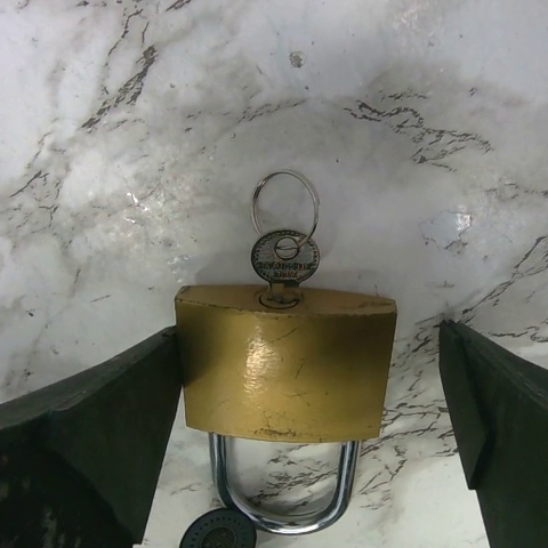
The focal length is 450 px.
measured fingertip distance to the small key at column 283, row 257 = 0.030 metres
